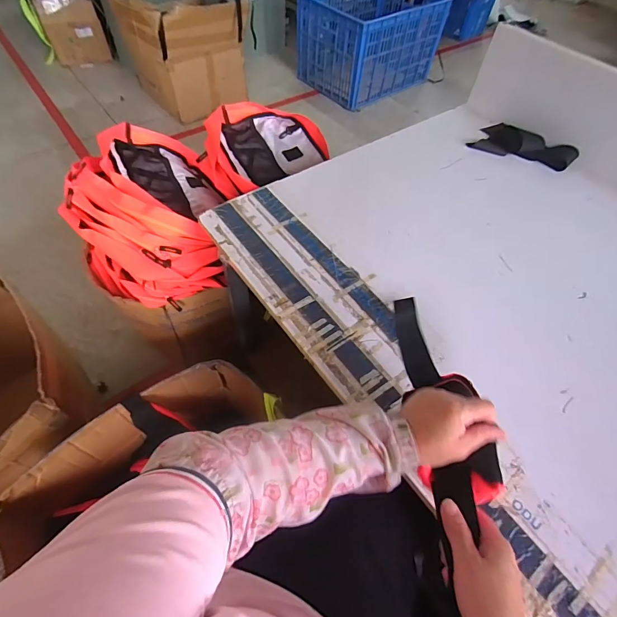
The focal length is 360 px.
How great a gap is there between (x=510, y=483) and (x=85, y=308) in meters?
1.690

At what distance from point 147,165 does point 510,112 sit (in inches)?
39.92

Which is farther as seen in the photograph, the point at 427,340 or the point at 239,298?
the point at 239,298

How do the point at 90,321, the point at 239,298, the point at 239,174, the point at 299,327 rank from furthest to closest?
the point at 90,321 > the point at 239,298 > the point at 239,174 > the point at 299,327

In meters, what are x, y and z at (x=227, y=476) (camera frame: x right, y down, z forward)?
(-0.064, 0.133, 0.288)

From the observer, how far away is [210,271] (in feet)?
2.943

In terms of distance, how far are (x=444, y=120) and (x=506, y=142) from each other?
0.183m

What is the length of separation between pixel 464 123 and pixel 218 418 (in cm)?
116.1

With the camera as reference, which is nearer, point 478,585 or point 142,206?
point 478,585

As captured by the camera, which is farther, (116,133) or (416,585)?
(116,133)

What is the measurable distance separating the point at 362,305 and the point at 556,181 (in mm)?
669

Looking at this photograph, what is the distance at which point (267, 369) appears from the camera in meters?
1.213

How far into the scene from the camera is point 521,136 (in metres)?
0.942

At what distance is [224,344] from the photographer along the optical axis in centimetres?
116.3

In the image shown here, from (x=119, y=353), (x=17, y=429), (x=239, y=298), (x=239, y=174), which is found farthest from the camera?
(x=119, y=353)

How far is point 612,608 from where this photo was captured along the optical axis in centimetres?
42.1

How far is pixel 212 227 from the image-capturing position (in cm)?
74.6

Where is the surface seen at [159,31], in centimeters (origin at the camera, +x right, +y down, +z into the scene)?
(-86.7, -161.3, 211.9)

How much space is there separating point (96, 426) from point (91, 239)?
412mm

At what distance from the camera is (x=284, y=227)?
749 millimetres

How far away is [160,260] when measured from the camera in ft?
2.659

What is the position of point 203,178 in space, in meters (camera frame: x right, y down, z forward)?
(-0.301, -0.371, 1.039)

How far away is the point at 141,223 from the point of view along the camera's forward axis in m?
0.767
